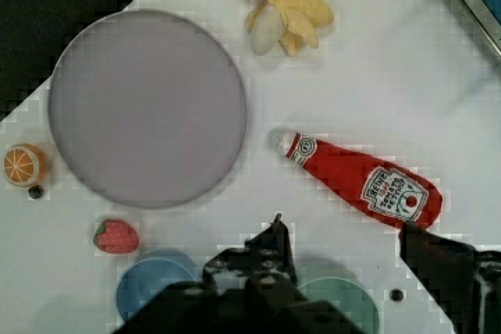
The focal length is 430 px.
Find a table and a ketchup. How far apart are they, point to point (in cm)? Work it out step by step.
Table: at (490, 139), depth ≈ 57.0 cm
Ketchup: at (361, 183), depth ≈ 54.9 cm
Gap in the image plane ≈ 18.4 cm
Depth gap = 57.0 - 54.9 = 2.1 cm
Distance = √(gap in the image plane² + depth gap²) = √(18.4² + 2.1²) = 18.5 cm
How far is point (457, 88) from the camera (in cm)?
57.0
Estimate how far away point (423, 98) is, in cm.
56.8
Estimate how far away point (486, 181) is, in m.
0.57
